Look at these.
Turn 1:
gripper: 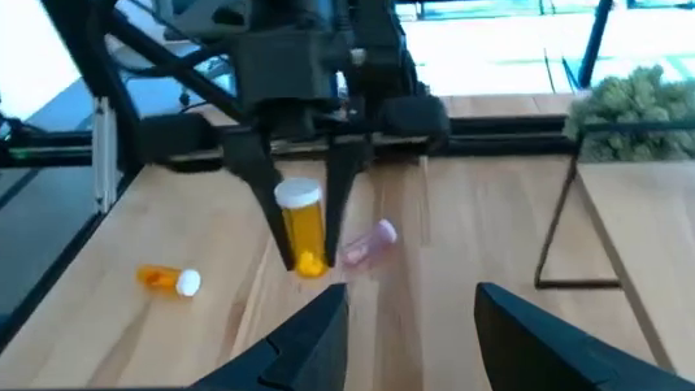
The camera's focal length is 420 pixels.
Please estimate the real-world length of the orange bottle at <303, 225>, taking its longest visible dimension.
~60 mm
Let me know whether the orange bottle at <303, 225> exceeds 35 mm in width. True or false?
false
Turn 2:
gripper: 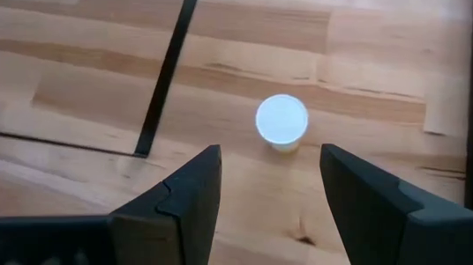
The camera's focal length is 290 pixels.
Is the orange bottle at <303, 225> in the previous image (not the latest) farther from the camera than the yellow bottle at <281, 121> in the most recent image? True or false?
true
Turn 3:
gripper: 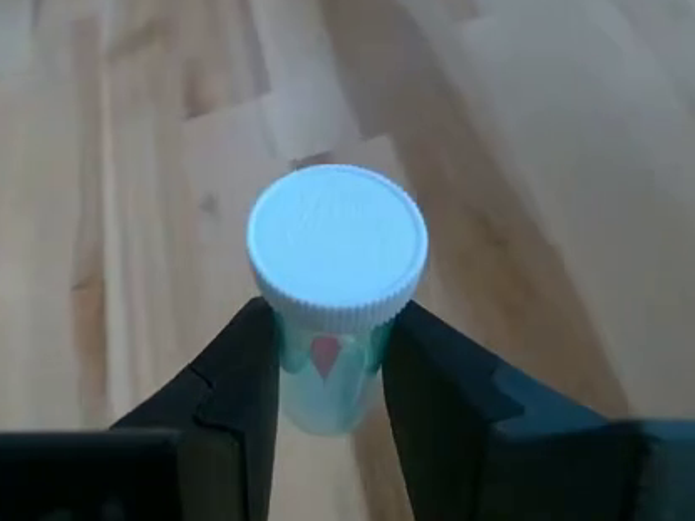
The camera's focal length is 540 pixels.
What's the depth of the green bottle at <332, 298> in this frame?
~74 mm
